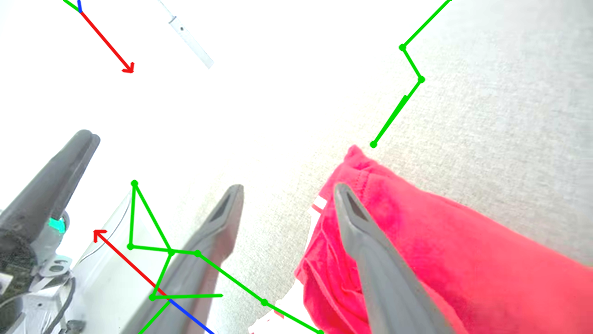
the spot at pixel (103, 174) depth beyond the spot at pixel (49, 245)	29.4 inches
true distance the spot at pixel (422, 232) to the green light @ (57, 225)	9.7 inches
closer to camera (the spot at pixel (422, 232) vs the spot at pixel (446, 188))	The spot at pixel (422, 232)
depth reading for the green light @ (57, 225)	6.3 inches
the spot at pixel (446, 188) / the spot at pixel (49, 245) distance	11.4 inches
